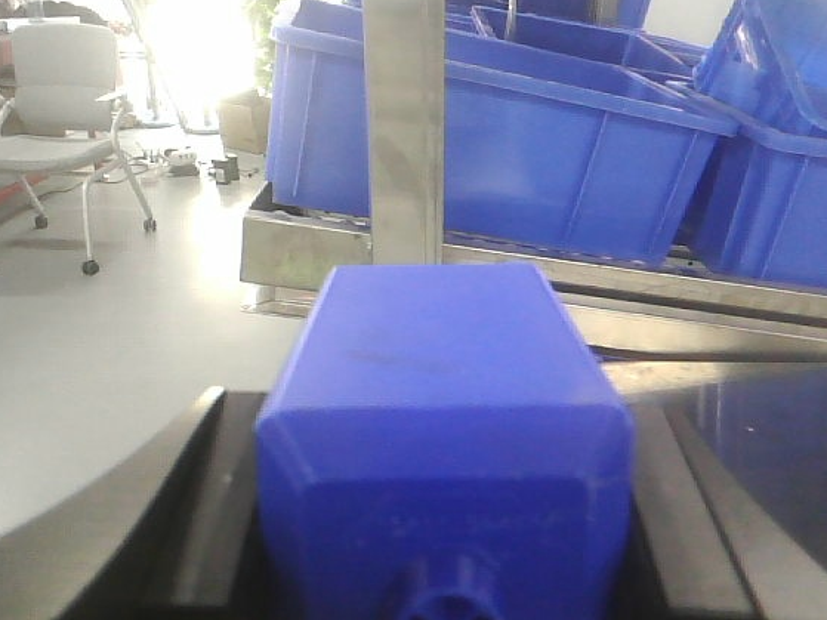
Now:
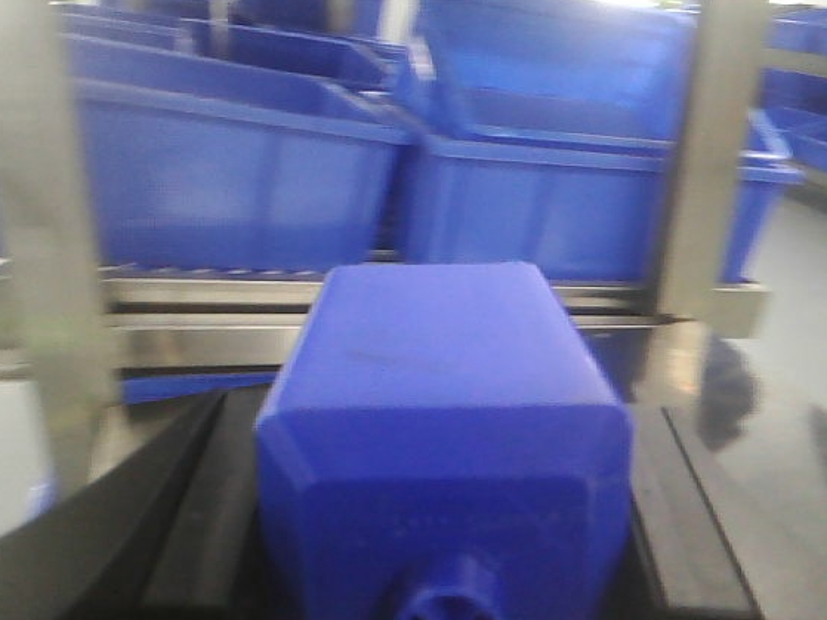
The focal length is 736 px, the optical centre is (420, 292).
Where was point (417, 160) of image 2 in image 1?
[745, 154]
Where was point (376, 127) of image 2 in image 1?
[702, 117]
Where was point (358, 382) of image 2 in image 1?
moved
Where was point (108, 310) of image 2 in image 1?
hidden
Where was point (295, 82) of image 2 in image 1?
[600, 68]
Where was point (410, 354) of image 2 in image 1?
moved
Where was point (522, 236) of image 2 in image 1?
out of view
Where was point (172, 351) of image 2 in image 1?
hidden
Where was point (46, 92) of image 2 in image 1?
[429, 68]
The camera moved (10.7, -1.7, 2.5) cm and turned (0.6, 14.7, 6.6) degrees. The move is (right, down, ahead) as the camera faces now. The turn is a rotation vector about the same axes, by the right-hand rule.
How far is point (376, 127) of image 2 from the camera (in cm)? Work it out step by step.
In image 1: (702, 117)
Lens distortion: small
With the camera's turn undone = (702, 117) rotated by (-0.6, -14.7, -6.6) degrees = (481, 116)
Disparity in x = 481 - 376 = 105 px
Pixels from centre = 481 - 420 = 61 px
Depth = (focal length · move right - pixels from centre · move ahead) / disparity = (736 · 10.7 - 61 · 2.5) / 105 = (7875.2 - 152.5) / 105 = 7722.7 / 105 = 73.5 cm
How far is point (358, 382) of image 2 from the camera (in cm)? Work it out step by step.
In image 1: it moved, so can't triangulate
Depth ≈ 8.7 cm
